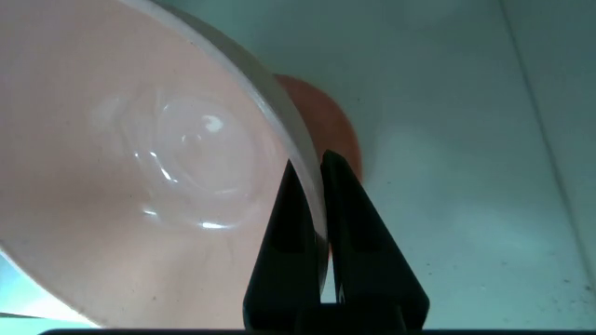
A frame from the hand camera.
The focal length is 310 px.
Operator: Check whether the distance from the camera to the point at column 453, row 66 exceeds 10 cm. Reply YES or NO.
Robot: YES.
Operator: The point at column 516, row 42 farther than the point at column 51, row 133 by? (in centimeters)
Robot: 2.6 cm.
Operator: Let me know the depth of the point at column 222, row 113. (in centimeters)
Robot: 14.6 cm.
